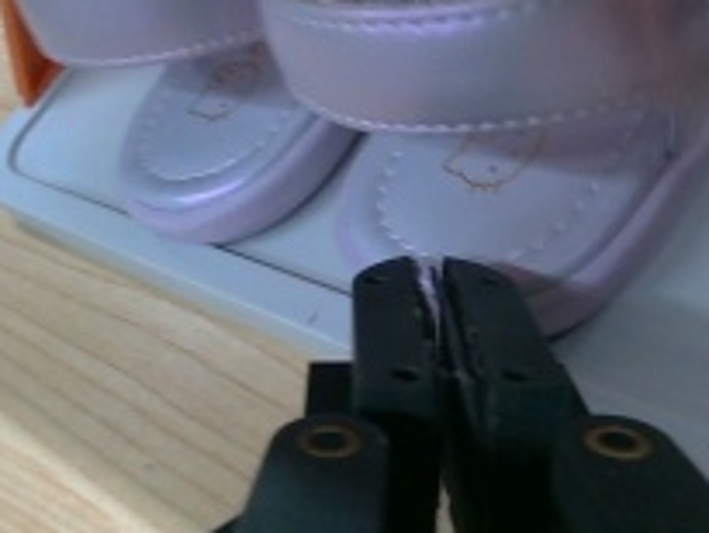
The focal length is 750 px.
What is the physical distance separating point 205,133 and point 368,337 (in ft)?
0.27

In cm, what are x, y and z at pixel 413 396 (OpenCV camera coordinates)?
(0.6, 1.4, 7.8)

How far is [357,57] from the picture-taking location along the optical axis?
10.0 centimetres

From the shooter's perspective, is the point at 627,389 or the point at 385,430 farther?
the point at 627,389

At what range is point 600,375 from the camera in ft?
0.36

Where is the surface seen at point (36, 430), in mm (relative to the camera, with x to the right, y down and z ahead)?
(-69, 36, 163)

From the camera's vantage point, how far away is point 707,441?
0.327ft

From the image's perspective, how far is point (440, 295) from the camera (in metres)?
0.10

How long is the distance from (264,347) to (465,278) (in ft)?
0.21

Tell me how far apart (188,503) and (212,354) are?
31 millimetres

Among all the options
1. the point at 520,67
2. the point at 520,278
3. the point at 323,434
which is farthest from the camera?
the point at 520,278

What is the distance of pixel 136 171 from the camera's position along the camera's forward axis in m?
0.16

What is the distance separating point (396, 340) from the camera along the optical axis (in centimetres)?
8.7

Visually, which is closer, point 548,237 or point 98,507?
point 548,237

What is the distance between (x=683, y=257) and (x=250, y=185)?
77 mm

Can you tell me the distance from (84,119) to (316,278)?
3.92 inches

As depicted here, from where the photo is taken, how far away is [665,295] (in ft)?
0.37

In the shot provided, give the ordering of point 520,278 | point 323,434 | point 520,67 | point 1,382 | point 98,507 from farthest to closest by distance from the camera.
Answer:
point 1,382 > point 98,507 > point 520,278 > point 520,67 > point 323,434

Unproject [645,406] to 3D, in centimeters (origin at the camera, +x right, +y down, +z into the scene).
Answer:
(4.1, 2.0, 10.6)

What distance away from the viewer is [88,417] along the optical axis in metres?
0.16

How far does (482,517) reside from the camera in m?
0.08

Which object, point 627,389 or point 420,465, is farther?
point 627,389
